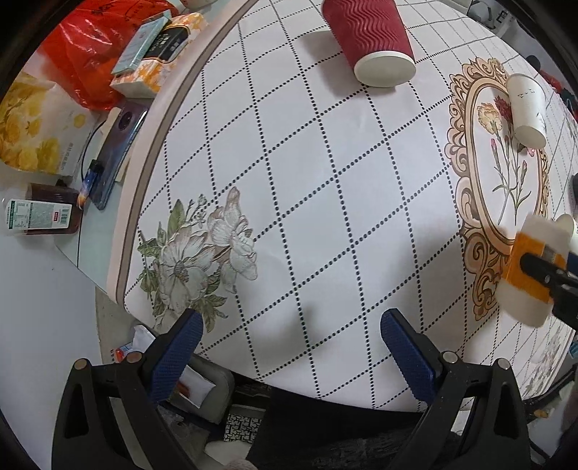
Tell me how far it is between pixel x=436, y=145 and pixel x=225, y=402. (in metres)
0.778 m
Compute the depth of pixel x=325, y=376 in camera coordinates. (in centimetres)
19.3 cm
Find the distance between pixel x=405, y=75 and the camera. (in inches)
5.5 in
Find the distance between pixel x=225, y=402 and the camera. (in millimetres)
542 mm
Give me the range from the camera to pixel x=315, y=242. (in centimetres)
19.0 cm
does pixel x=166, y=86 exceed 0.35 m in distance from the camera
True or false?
false
